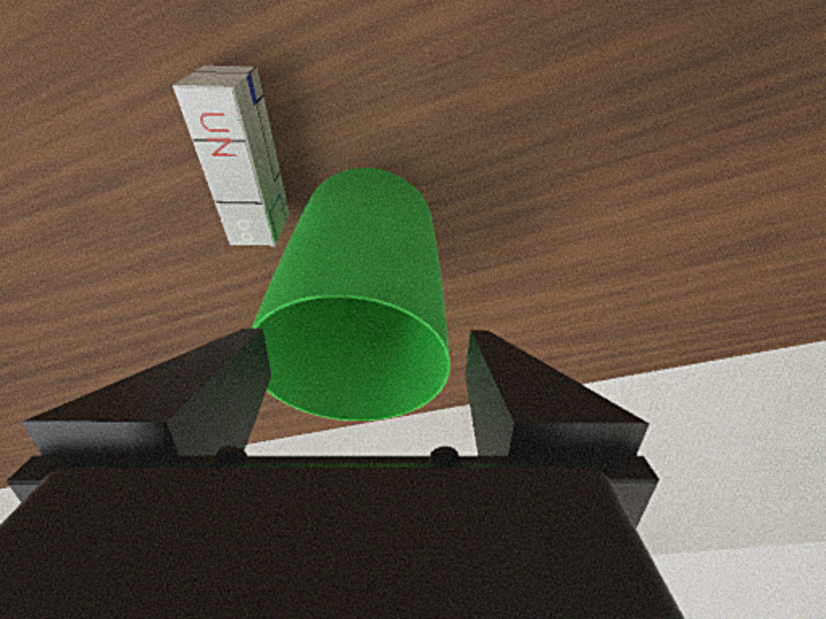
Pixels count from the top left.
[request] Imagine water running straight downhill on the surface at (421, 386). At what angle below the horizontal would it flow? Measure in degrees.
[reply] 90 deg
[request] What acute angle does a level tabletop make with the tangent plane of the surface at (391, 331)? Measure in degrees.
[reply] 88 deg
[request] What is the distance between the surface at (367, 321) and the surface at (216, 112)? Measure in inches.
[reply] 4.9 in
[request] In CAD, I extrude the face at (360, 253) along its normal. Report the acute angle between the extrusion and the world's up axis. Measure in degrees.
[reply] 89 deg
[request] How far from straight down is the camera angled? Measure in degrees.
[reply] 44 deg
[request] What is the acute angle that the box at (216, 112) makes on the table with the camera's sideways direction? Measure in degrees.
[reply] 88 deg
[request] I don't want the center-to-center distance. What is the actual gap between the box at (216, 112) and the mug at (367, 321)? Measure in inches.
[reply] 0.3 in
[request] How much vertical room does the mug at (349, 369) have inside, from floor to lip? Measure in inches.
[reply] 3.9 in
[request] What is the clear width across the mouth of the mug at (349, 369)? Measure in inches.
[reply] 3.1 in
